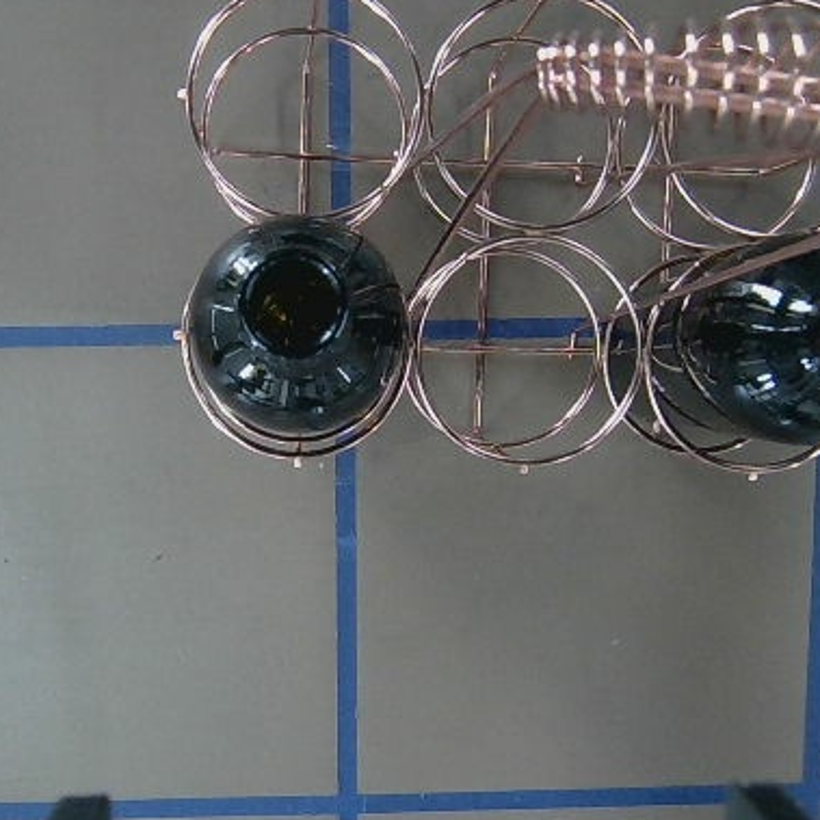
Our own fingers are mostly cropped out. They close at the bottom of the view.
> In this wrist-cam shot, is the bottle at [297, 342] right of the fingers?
no
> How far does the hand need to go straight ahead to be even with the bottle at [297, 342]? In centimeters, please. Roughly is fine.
Roughly 8 cm ahead of the tips.
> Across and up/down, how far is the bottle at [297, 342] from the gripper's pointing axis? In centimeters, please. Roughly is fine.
Move the gripper 2 cm to the left and 7 cm up.
